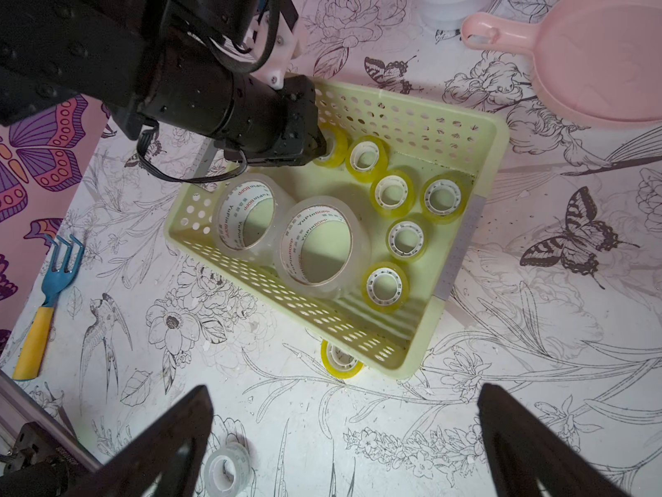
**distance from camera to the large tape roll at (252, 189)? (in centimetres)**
35.0 centimetres

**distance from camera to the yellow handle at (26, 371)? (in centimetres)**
41.9 centimetres

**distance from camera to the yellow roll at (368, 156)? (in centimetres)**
34.5 centimetres

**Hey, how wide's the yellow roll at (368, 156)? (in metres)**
0.051 metres

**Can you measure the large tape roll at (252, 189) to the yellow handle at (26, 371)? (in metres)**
0.442 metres

